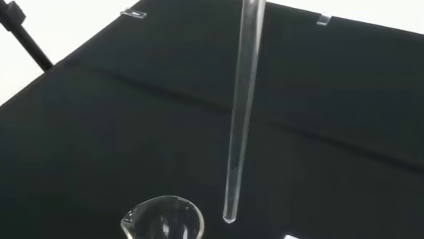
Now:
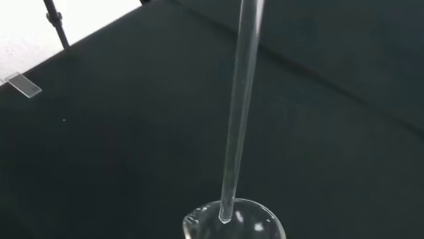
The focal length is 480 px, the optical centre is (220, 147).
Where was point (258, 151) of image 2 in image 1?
[173, 169]
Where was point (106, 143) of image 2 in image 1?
[39, 190]
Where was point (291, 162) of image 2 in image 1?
[201, 171]
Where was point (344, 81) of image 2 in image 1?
[231, 102]
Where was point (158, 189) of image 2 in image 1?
[94, 216]
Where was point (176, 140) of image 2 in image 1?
[102, 174]
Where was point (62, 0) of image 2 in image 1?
out of view
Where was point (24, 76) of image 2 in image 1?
out of view
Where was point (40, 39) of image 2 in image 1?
out of view
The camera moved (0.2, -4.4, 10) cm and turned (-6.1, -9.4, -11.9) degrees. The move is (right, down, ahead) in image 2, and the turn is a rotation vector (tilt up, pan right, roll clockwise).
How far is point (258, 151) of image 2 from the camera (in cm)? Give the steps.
Same point in image 1: (173, 169)
Lens distortion: small
With the camera's turn undone = (173, 169) rotated by (6.1, 9.4, 11.9) degrees = (253, 116)
Shift in y = 116 - 151 = -35 px
Pixels from centre = 116 - 147 = -31 px
Depth = (focal length * move down - pixels from centre * move ahead) / shift = (480 * (-4.4) - (-31) * 10) / (-35) = (-2112 - (-310)) / (-35) = -1802 / (-35) = 51.5 cm
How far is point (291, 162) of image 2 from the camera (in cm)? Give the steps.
Same point in image 1: (201, 171)
Lens distortion: small
With the camera's turn undone = (201, 171) rotated by (6.1, 9.4, 11.9) degrees = (280, 124)
Shift in y = 124 - 162 = -38 px
Pixels from centre = 124 - 147 = -23 px
Depth = (focal length * move down - pixels from centre * move ahead) / shift = (480 * (-4.4) - (-23) * 10) / (-38) = (-2112 - (-230)) / (-38) = -1882 / (-38) = 49.5 cm
